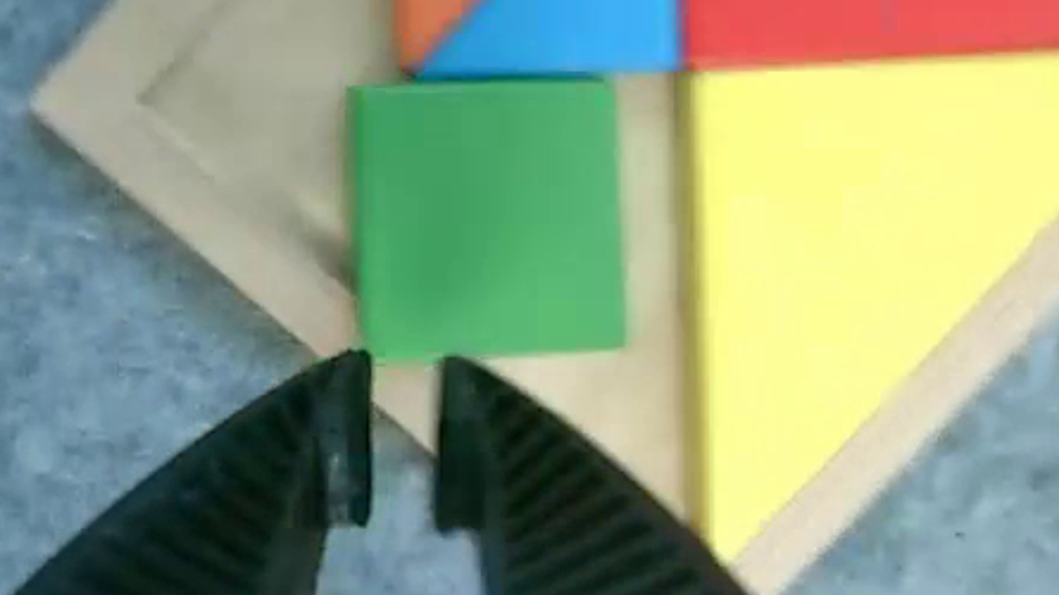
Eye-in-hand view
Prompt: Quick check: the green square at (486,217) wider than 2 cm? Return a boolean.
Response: true

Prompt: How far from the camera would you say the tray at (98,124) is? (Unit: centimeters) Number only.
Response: 14

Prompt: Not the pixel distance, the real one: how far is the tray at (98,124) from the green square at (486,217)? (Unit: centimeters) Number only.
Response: 5

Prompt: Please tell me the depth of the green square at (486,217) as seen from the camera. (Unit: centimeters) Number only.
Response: 14

